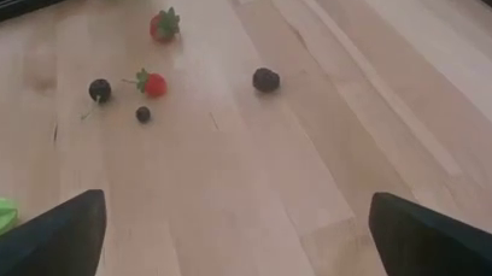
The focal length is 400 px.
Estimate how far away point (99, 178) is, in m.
0.371
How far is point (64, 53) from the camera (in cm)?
51.4
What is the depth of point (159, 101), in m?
0.421
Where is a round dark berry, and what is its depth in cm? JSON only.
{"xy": [99, 89], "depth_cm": 42.8}
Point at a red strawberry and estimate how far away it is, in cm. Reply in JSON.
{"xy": [163, 24], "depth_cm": 46.8}
